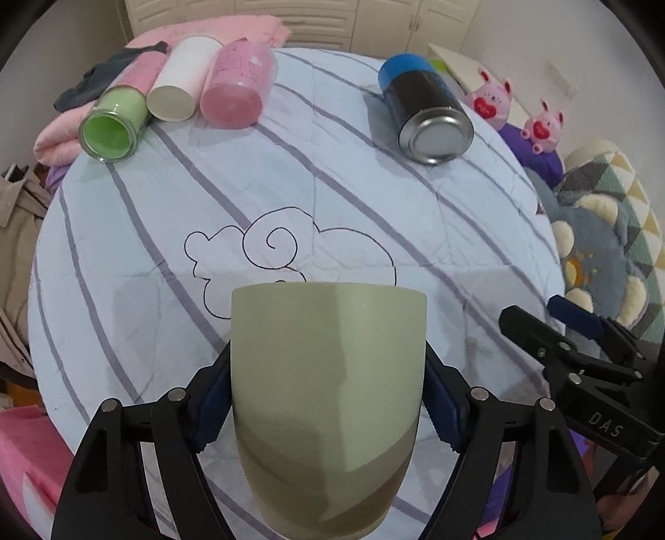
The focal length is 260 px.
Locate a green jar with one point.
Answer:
(113, 127)

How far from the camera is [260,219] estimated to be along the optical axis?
16.0cm

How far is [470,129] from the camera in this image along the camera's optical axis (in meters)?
0.16

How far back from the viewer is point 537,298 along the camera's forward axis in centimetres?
16.4

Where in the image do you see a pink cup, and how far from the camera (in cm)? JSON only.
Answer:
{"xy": [238, 89], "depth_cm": 15.2}

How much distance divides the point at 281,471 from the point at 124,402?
11.7 cm

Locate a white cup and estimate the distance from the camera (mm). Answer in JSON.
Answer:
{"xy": [182, 85], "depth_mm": 151}

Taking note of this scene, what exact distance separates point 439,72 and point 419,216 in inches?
44.94

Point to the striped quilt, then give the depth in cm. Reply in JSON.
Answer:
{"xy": [374, 233], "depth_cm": 16.5}

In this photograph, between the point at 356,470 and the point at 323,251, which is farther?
the point at 323,251

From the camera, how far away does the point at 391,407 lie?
0.240 ft

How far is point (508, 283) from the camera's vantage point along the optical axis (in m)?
0.17

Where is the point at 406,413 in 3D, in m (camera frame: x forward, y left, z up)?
(0.077, -0.026, -0.049)

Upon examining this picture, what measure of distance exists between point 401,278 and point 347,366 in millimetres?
96

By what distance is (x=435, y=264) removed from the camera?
0.16m

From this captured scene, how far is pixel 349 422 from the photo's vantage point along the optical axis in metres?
0.07

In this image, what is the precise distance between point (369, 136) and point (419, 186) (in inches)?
2.51

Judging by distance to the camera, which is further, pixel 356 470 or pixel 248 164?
pixel 248 164

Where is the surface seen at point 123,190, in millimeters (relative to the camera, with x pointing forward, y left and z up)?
(157, 175, 68)

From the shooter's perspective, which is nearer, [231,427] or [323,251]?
[231,427]

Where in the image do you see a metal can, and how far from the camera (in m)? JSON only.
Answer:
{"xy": [426, 110], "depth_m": 0.150}

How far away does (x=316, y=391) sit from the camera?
6.9cm
